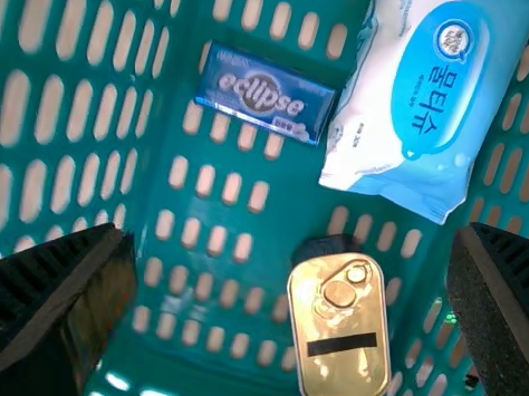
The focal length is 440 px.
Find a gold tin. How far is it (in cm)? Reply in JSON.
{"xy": [336, 292], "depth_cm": 25.4}
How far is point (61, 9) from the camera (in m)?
0.15
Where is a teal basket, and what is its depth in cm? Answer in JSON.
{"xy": [90, 30], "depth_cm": 17.3}
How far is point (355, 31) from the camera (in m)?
0.27
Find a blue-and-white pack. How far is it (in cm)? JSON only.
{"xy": [450, 19], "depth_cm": 21.9}
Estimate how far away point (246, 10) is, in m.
0.26
